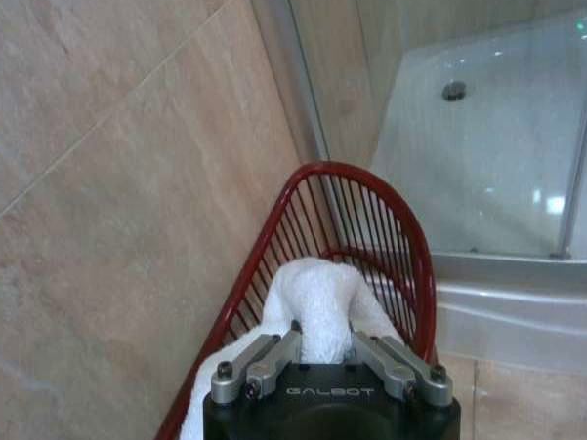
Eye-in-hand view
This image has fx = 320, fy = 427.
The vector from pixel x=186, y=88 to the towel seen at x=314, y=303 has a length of 25.6 cm.
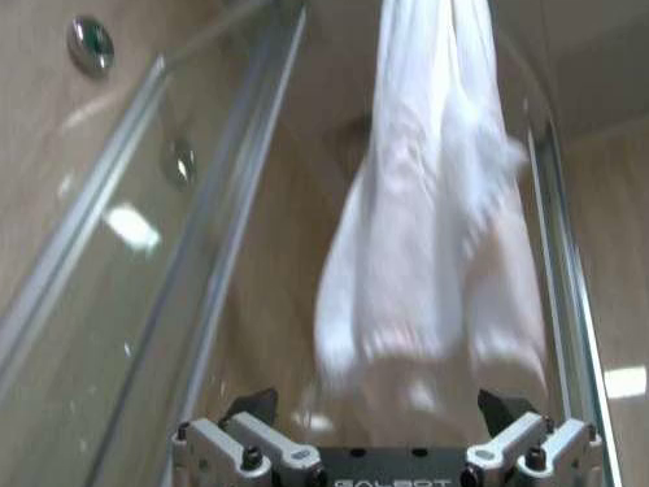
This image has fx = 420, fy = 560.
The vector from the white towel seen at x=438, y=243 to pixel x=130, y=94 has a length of 87.8 cm.
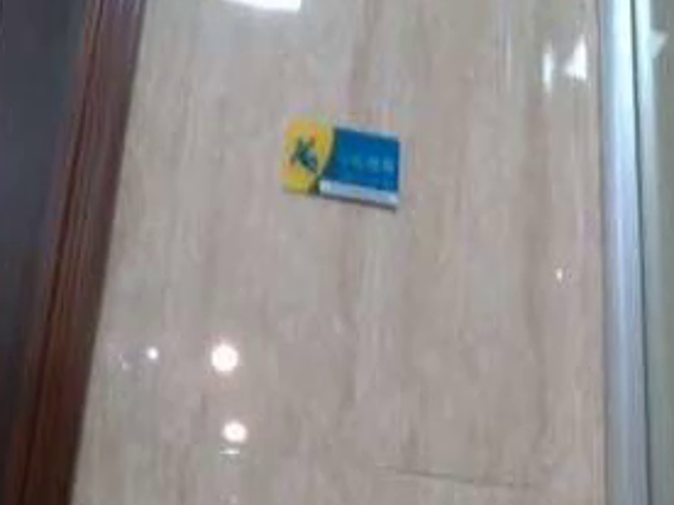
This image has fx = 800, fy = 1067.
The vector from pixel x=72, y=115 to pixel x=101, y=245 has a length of 10.9 cm.
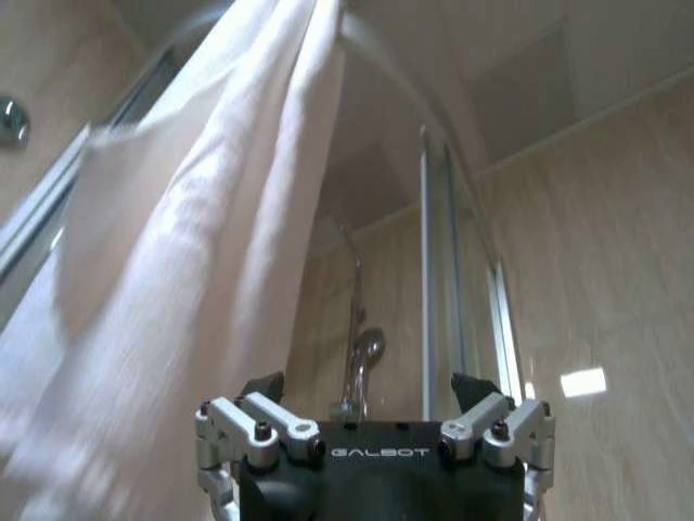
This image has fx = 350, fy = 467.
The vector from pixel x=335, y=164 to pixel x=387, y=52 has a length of 62.4 cm.
